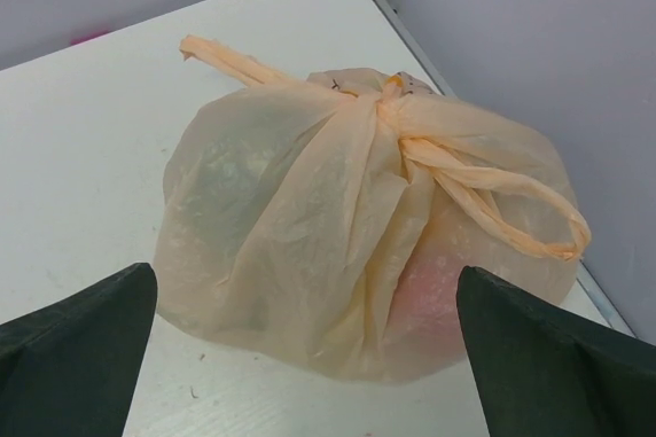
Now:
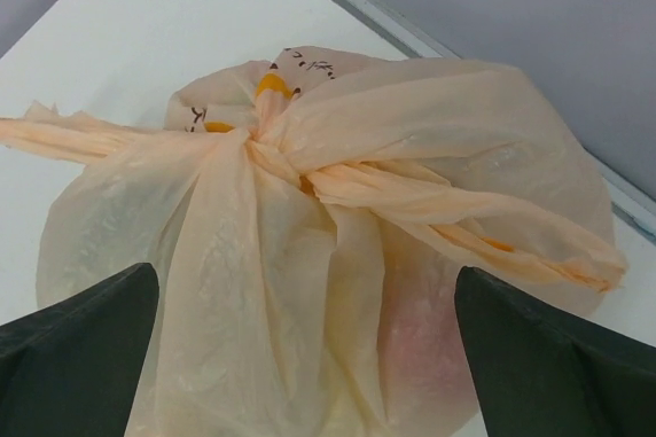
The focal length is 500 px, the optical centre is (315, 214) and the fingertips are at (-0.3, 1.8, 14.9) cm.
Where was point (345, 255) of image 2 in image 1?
[411, 196]
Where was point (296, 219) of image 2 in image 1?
[391, 158]
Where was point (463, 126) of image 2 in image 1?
[511, 146]
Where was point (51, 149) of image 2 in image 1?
[227, 67]
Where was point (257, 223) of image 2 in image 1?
[370, 147]
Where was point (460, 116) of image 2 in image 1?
[510, 140]
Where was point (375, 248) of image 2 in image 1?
[427, 203]
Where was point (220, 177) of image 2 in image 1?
[355, 113]
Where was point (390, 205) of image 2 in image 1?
[453, 169]
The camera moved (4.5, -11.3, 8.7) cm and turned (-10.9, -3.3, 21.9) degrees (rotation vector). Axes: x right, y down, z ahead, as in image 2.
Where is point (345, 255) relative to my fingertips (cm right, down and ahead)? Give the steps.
Match in image 1: (411, 196)
Lens distortion: small
Corrected for the turn = (411, 196) rotated by (10.9, 3.3, -21.9) degrees = (411, 58)
Shift in y = 58 − 255 = -197 px
Pixels from centre = 58 − 214 = -156 px
Depth = (focal length × move down − pixels from centre × move ahead) / shift = (500 × (-11.3) − (-156) × 8.7) / (-197) = (-5650 − (-1357.2)) / (-197) = -4292.8 / (-197) = 21.8 cm
Right of the camera = (x − centre x) × depth / focal length = (345 − 315) × 21.8 / 500 = 1.3 cm
Down from the camera = (y − centre y) × depth / focal length = (255 − 214) × 21.8 / 500 = 1.8 cm
From the fingertips = (right, down, depth) − fingertips = (1.3, 1.8, 21.8) − (-0.3, 1.8, 14.9) = (1.6, 0.0, 6.9) cm
If I closed now, would that point be between the fingertips? no
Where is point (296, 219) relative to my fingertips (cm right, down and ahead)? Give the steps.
Match in image 1: (391, 158)
Lens distortion: small
Corrected for the turn = (391, 158) rotated by (10.9, 3.3, -21.9) degrees = (378, 28)
Shift in y = 28 − 219 = -191 px
Pixels from centre = 28 − 214 = -186 px
Depth = (focal length × move down − pixels from centre × move ahead) / shift = (500 × (-11.3) − (-186) × 8.7) / (-191) = (-5650 − (-1618.2)) / (-191) = -4031.8 / (-191) = 21.1 cm
Right of the camera = (x − centre x) × depth / focal length = (296 − 315) × 21.1 / 500 = -0.8 cm
Down from the camera = (y − centre y) × depth / focal length = (219 − 214) × 21.1 / 500 = 0.2 cm
From the fingertips = (right, down, depth) − fingertips = (-0.8, 0.2, 21.1) − (-0.3, 1.8, 14.9) = (-0.5, -1.6, 6.2) cm
If I closed now, would that point be between the fingertips? no
